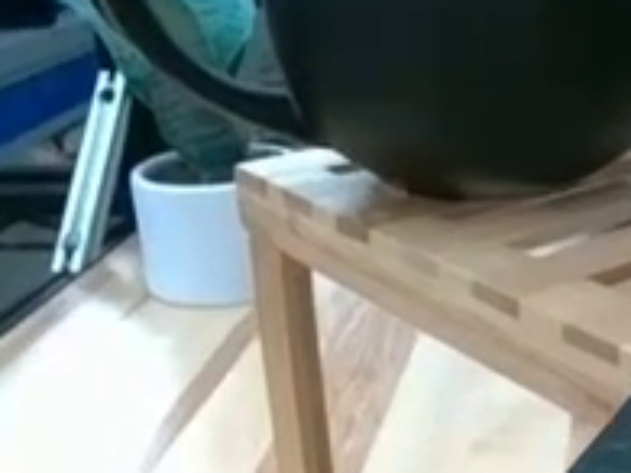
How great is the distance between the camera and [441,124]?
23.8cm

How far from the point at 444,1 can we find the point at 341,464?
32.1 centimetres

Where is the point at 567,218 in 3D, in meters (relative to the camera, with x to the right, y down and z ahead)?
(0.058, -0.004, 0.237)

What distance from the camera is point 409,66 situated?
23.3cm

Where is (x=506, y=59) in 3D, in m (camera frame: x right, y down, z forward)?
(0.042, -0.039, 0.228)

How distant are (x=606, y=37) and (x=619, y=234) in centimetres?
4.5

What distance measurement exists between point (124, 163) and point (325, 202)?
647mm

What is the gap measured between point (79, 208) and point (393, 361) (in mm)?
342

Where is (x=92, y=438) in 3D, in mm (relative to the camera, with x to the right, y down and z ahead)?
(-104, 100, 564)

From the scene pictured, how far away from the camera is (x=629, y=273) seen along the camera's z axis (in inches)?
8.04

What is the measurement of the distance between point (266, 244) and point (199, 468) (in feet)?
0.794

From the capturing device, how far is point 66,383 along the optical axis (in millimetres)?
633

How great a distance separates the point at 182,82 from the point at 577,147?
0.096 metres

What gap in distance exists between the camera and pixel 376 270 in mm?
243

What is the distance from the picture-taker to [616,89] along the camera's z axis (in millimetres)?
238

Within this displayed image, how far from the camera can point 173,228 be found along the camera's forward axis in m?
0.710

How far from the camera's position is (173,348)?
658 millimetres

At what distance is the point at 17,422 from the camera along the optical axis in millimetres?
591
